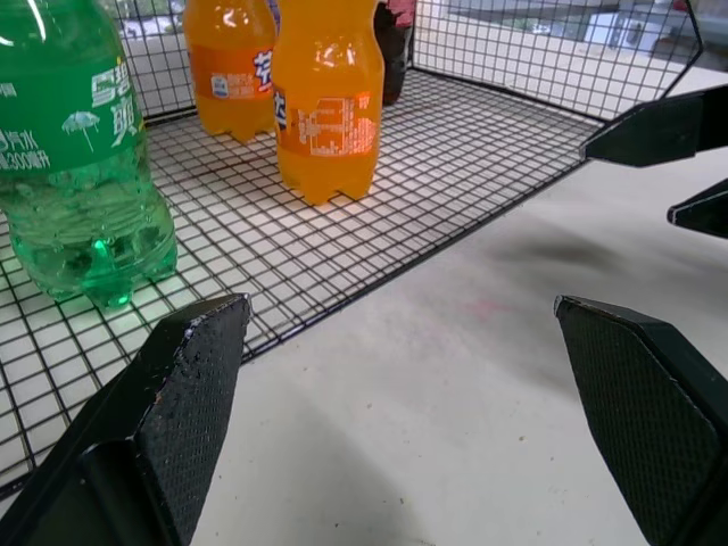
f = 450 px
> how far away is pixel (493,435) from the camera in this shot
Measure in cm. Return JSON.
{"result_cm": 15.0}
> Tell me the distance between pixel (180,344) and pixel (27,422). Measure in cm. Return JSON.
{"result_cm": 12.2}
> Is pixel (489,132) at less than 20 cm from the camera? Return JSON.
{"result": false}
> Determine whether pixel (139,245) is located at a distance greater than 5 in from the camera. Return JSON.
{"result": true}
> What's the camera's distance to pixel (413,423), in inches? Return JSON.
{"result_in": 6.0}
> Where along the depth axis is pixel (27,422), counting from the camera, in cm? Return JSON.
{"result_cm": 14.9}
